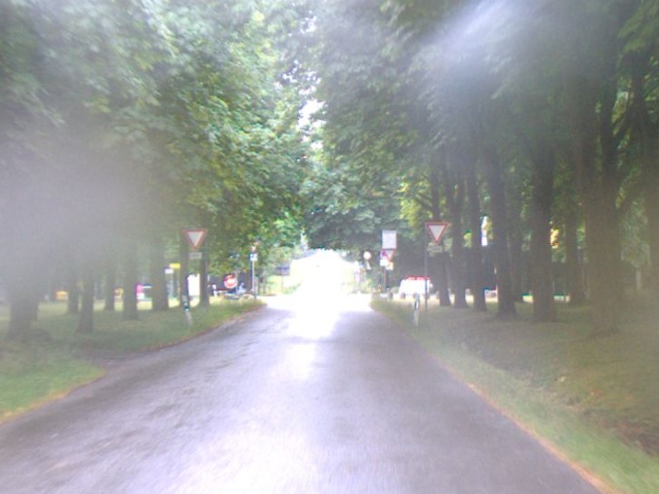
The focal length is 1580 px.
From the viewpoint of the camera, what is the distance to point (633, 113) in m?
58.4

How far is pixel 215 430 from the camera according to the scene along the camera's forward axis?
15.4 m

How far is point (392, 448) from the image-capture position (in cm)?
1371

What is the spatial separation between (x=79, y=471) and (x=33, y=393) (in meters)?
8.55

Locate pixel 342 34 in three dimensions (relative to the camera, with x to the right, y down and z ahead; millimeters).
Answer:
(281, -4637, 36126)

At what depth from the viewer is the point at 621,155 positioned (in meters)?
59.6

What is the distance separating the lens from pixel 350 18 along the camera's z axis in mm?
38008

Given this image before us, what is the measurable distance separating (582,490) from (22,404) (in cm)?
1067

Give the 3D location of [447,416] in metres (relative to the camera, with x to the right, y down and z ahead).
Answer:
(1.24, 1.70, 16.58)

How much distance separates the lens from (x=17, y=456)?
1368 centimetres

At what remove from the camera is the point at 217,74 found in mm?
39034

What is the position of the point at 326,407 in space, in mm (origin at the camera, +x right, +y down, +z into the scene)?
(-31, 1723, 17744)

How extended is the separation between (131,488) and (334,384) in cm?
1045

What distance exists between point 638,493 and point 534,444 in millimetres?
3164

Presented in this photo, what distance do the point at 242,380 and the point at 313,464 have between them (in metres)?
10.1

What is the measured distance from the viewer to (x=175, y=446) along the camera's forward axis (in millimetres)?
13912

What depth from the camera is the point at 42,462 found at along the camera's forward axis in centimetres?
1285

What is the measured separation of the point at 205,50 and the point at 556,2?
7.74 metres
